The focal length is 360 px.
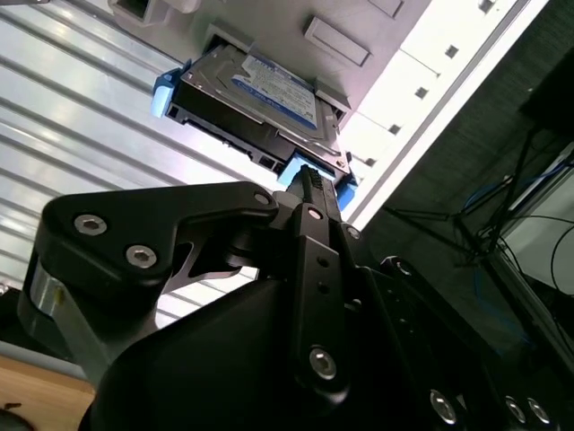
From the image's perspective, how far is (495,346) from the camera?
171.6 centimetres

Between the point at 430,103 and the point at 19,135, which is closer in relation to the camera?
the point at 430,103

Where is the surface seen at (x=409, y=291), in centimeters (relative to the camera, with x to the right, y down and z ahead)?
(3.8, 2.5, 11.0)

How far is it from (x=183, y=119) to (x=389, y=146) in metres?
0.23

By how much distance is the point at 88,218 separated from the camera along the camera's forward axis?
0.08 metres

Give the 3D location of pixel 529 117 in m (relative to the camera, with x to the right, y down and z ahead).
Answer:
(0.781, -0.306, 1.126)

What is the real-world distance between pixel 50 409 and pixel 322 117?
960mm

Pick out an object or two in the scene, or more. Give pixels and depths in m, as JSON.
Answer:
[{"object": "disk", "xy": [270, 94], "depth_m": 0.221}]

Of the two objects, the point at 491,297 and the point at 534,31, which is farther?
the point at 491,297

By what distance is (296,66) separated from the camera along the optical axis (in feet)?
0.99

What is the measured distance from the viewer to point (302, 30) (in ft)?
0.94

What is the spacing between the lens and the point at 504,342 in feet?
5.58

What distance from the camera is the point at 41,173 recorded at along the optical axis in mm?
373

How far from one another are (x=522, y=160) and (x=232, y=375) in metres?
1.32

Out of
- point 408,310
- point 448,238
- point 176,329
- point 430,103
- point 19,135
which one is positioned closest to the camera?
point 176,329

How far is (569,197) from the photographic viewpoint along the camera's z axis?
1.13 m

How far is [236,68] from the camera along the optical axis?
22.4 centimetres

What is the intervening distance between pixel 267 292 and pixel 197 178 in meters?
0.30
